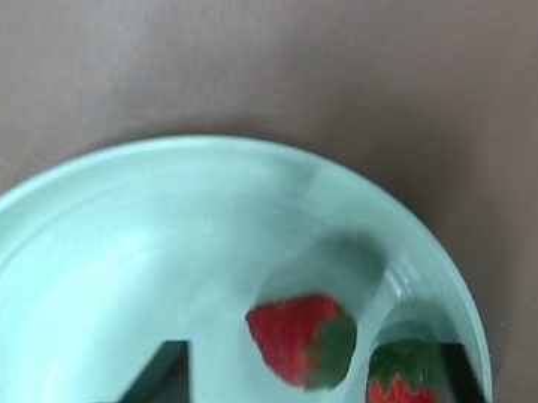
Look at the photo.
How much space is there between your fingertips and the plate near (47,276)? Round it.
The Euclidean distance from the gripper fingertips to the plate near (47,276) is 10 centimeters.

